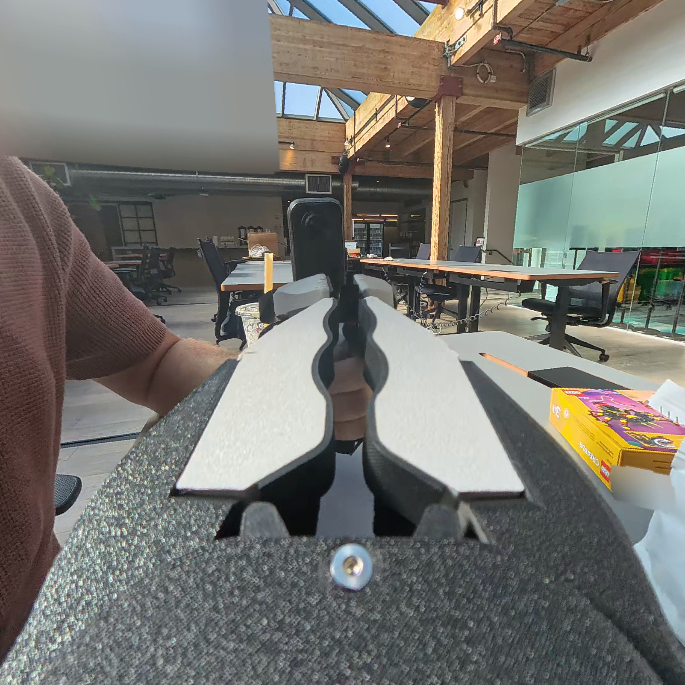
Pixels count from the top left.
greater camera distance (the spot at pixel [326, 464], the spot at pixel [497, 76]):
the spot at pixel [497, 76]
the spot at pixel [298, 357] camera range:
96 mm
further back: the spot at pixel [405, 266] or the spot at pixel [530, 426]:
the spot at pixel [405, 266]
